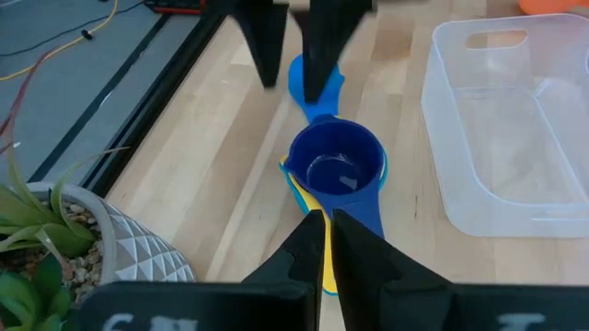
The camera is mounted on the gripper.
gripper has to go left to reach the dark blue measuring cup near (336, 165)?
no

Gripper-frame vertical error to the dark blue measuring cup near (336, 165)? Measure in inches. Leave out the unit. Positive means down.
1.5

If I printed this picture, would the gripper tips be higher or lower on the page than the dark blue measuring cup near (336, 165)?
lower

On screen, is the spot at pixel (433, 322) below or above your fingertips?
below

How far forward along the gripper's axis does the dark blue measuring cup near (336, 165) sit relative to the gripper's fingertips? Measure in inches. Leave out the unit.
6.6

